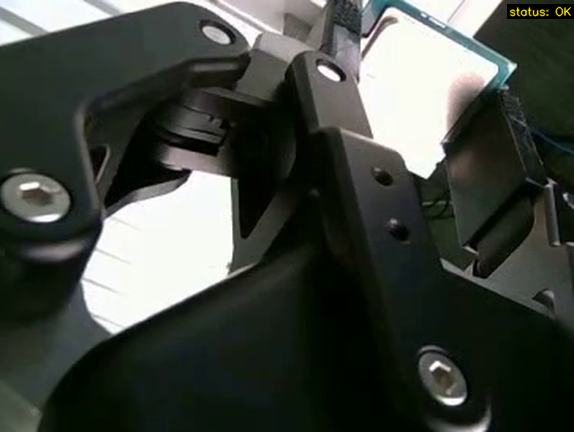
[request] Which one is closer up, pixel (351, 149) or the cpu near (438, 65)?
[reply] Pixel (351, 149)
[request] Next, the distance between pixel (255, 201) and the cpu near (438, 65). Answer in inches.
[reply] 2.3 in
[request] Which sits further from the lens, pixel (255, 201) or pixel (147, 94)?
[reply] Pixel (255, 201)
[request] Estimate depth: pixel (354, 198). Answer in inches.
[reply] 3.3 in
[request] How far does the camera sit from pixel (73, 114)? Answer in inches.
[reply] 3.2 in
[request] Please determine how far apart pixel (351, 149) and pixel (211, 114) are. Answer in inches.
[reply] 1.1 in
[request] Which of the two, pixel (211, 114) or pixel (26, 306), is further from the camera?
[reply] Pixel (211, 114)
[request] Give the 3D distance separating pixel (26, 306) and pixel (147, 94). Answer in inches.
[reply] 1.5 in
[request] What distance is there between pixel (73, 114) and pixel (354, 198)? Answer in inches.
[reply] 1.5 in
